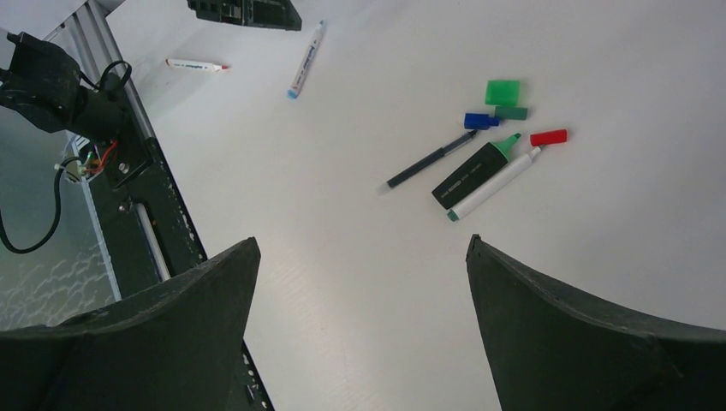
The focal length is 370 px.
Q1. Sorting detections by x descending, would the red cap at (550, 137) come before or after an object sitting exactly at the image centre?
1: before
2: after
A1. 1: before

Q2. Which way should the gripper drift, left or right, to bump into the green cap at (505, 145)?
1: right
2: left
A2. 1: right

Q3. Is the red cap at (550, 137) closer to the right or left edge of the photo?
1: left
2: right
A3. 2: right

